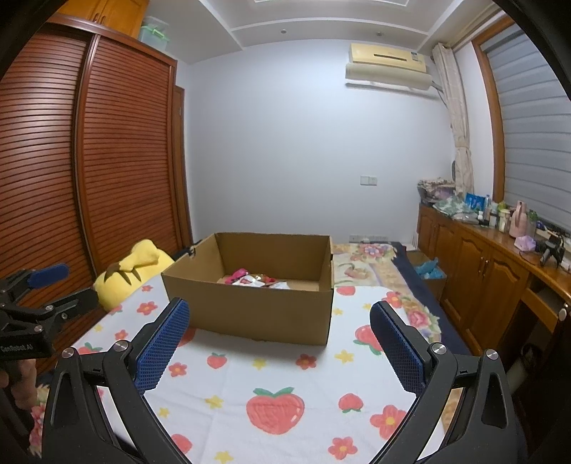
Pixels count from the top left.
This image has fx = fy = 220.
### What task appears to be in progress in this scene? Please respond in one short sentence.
The gripper appears to be positioned over a bed to handle items placed on it, such as an open box.

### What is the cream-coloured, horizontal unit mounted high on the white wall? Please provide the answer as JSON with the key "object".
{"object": "air conditioner"}

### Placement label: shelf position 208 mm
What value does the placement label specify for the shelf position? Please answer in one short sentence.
The label specifies a shelf position of 208 mm.

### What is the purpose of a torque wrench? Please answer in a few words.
Tightening fasteners to a specified torque.

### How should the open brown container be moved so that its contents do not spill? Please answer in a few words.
Keep it level and upright.

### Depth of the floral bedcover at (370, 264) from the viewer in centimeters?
123.7

